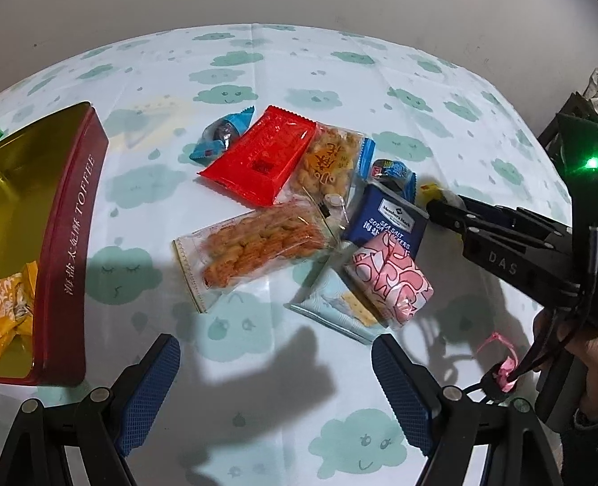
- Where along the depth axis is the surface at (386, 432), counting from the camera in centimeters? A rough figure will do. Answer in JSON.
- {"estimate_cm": 14}
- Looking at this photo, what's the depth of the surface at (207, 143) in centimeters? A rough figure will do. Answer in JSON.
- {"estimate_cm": 19}
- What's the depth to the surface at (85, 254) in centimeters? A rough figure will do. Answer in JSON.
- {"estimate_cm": 16}
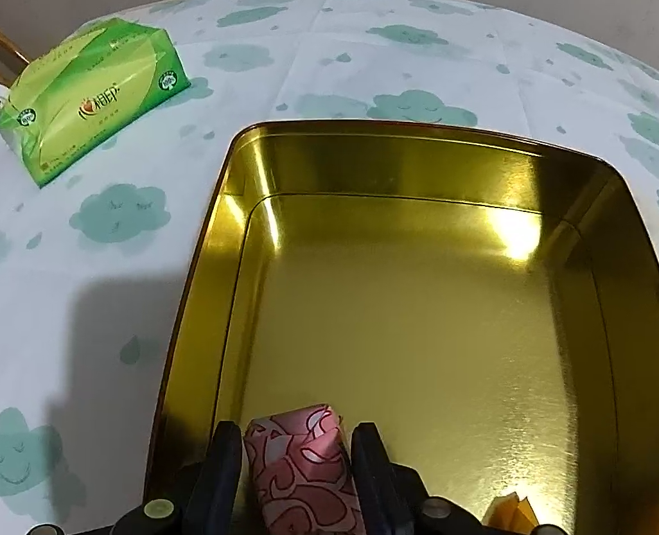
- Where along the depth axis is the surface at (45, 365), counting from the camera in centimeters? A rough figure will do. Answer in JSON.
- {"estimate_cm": 16}
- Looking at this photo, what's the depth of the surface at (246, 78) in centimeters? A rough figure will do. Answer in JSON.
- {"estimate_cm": 27}
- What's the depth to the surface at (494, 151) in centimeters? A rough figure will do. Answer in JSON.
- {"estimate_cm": 16}
